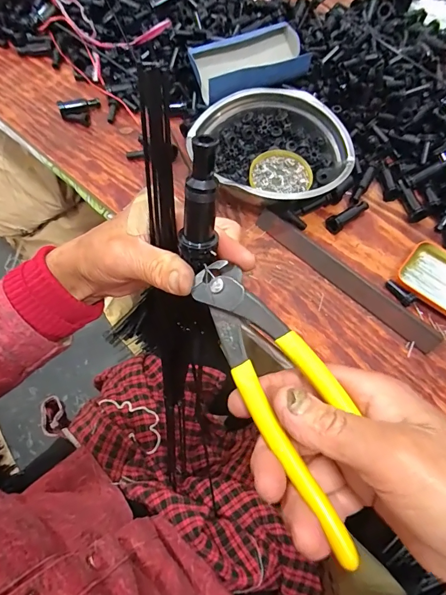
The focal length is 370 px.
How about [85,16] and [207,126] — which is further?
[85,16]

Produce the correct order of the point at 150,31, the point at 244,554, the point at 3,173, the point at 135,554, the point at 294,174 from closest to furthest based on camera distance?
the point at 135,554 → the point at 244,554 → the point at 294,174 → the point at 150,31 → the point at 3,173

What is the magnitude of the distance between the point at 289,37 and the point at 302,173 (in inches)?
9.92

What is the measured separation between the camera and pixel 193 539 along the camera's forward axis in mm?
406

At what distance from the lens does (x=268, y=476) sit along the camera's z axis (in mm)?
174

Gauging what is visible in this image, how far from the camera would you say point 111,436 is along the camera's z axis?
51.3cm

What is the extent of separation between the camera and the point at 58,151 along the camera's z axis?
1.900 ft

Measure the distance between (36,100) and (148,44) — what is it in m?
0.214

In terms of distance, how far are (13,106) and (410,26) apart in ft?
2.366

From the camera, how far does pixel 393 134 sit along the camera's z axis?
1.821 feet

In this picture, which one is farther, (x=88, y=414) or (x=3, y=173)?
(x=3, y=173)

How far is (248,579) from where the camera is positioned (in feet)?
1.393

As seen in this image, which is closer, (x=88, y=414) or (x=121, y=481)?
(x=121, y=481)

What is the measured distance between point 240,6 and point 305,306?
1.855ft

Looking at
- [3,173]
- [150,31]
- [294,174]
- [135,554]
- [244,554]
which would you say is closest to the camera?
[135,554]

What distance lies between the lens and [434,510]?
14.2cm

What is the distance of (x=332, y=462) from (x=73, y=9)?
83.3cm

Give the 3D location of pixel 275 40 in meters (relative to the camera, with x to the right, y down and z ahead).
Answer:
(0.083, -0.409, 0.594)

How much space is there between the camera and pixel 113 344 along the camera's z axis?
125.4 cm

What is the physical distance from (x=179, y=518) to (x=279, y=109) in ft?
1.850

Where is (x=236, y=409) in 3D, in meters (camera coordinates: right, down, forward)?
(0.007, 0.064, 0.209)

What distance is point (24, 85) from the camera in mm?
645

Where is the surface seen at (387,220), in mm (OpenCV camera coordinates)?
(233, -109, 535)
